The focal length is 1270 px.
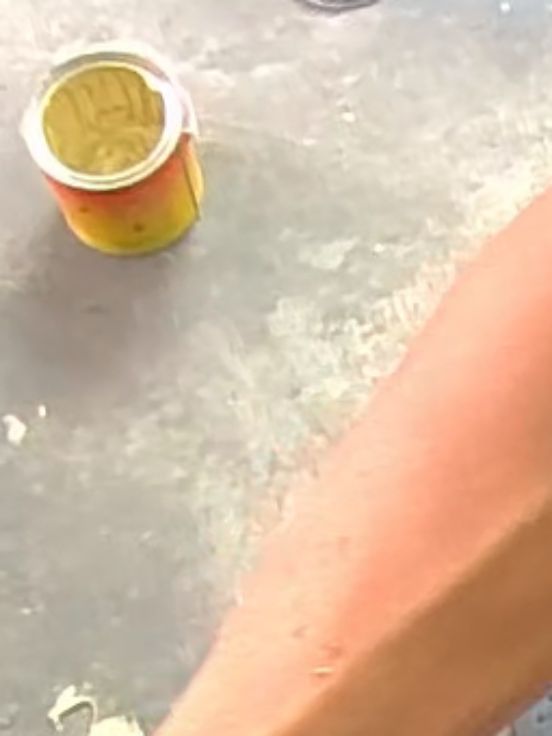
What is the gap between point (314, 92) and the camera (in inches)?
56.88

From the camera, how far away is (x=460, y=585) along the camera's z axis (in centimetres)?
26.1

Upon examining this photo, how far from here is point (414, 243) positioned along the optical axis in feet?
4.574

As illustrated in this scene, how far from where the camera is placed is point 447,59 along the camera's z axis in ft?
4.812

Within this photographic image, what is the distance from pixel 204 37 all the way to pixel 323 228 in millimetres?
271

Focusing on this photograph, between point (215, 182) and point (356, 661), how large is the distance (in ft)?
3.864

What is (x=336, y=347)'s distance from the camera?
135.0 cm

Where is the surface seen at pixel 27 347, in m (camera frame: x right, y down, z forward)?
(-0.262, -0.022, 1.371)

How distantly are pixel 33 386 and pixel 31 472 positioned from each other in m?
0.093

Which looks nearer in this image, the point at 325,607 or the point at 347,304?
the point at 325,607

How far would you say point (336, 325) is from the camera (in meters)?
1.360

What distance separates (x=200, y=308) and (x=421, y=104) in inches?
13.92

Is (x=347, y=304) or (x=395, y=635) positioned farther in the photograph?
(x=347, y=304)

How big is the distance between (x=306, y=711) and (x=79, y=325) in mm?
1144

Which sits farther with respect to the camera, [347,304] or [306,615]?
[347,304]

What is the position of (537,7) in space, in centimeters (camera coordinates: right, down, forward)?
(30.9, -42.5, 148.6)

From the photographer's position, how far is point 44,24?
1494 millimetres

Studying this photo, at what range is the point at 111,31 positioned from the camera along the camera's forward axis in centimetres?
149.3

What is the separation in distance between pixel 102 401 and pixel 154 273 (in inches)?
5.81

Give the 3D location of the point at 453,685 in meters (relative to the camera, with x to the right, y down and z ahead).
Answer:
(0.037, 0.066, 0.264)

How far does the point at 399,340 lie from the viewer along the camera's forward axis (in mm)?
1365
